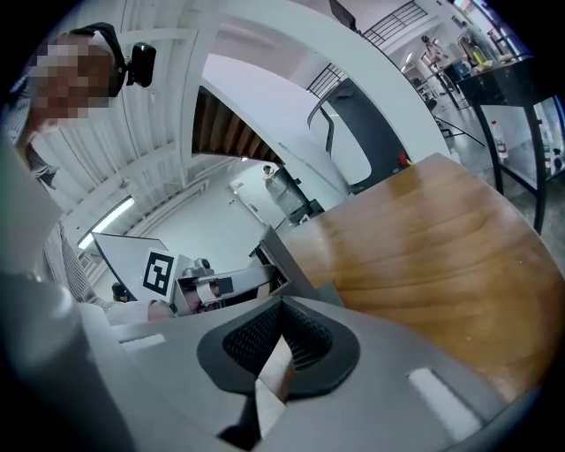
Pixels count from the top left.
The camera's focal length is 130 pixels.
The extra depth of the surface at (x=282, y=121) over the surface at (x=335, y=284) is 1.01 m.
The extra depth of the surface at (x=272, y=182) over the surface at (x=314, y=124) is 1.38 m.
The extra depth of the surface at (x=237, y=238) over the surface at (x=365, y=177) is 2.38 m.
